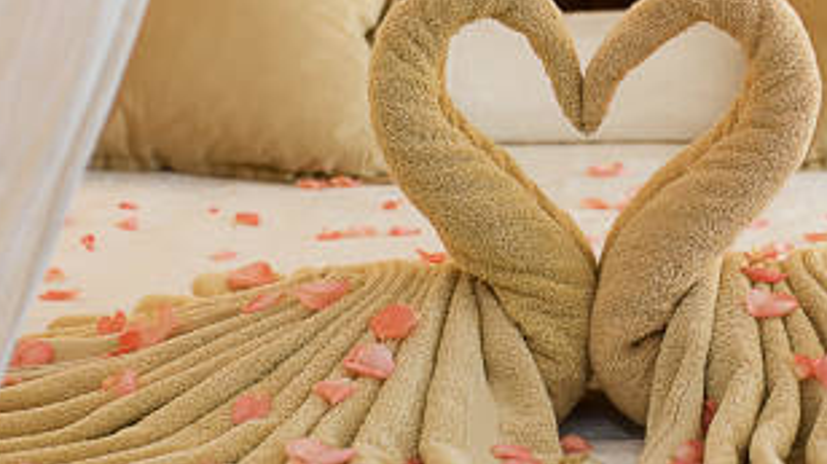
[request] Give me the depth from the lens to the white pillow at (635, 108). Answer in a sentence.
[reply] Measured from the camera, the white pillow at (635, 108) is 3.47 metres away.
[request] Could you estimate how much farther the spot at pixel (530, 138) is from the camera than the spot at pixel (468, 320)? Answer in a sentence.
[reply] Subtracting the depth of the spot at pixel (468, 320) from that of the spot at pixel (530, 138) gives 1.13 metres.
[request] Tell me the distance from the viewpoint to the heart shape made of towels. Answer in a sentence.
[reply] The estimated depth of the heart shape made of towels from the camera is 2.36 metres.
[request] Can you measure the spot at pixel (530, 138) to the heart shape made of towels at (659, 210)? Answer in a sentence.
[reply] The Euclidean distance from the spot at pixel (530, 138) to the heart shape made of towels at (659, 210) measures 1.15 metres.
